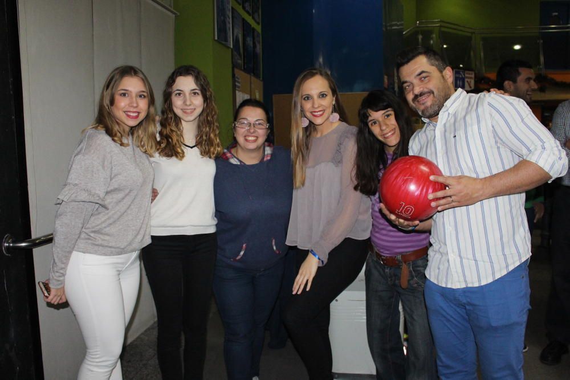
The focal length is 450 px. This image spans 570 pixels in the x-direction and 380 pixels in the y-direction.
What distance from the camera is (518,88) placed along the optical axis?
347cm

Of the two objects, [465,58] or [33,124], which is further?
[465,58]

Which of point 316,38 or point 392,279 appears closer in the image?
point 392,279

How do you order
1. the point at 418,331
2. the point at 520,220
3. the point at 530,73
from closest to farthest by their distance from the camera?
the point at 520,220 → the point at 418,331 → the point at 530,73

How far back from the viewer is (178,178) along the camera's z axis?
229 centimetres

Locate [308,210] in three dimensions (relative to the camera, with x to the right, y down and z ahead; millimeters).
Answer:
(125, 108, 2352)

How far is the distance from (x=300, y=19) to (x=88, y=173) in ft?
15.7

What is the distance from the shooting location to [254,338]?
8.25 ft

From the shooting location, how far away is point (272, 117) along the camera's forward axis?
621cm

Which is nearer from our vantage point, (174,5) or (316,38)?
(174,5)

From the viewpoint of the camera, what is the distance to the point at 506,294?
169 centimetres

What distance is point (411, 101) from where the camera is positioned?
1942 mm

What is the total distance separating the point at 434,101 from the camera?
1.88 metres

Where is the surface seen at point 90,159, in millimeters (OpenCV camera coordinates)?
(-832, -132, 1915)

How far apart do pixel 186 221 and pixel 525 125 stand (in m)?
1.58

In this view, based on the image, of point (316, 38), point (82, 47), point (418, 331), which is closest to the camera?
point (418, 331)

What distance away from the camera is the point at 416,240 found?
222 cm

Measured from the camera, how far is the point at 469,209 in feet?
5.69

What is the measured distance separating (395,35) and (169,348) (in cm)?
658

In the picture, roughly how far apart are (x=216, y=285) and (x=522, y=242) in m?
1.49

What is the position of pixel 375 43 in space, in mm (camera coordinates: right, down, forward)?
(1244, -2012, 6109)

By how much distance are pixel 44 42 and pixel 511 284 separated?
2.63 metres

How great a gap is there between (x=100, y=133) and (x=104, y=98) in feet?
0.64
